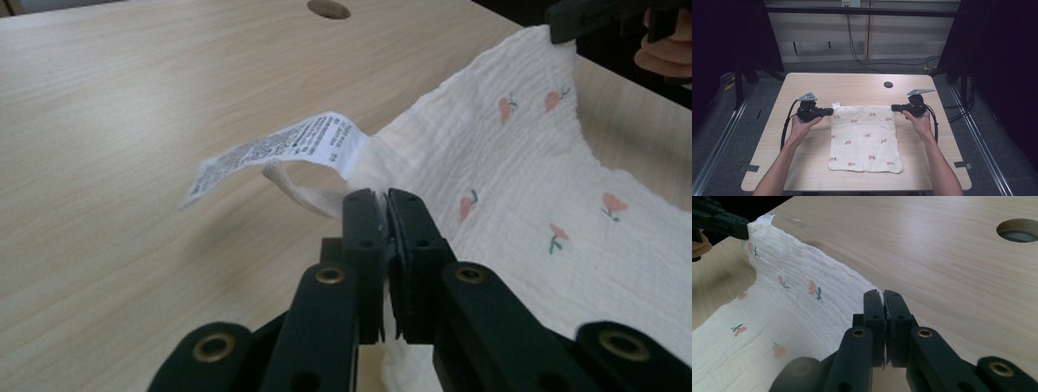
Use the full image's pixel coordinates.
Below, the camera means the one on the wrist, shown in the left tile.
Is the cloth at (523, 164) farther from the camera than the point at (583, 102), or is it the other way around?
point at (583, 102)
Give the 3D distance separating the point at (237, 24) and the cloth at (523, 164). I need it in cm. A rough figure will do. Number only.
27
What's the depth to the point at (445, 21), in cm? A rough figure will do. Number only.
44
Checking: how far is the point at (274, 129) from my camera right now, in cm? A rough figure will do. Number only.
24
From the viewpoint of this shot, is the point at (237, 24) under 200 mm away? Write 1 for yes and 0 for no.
0
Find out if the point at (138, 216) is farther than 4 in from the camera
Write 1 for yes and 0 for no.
1
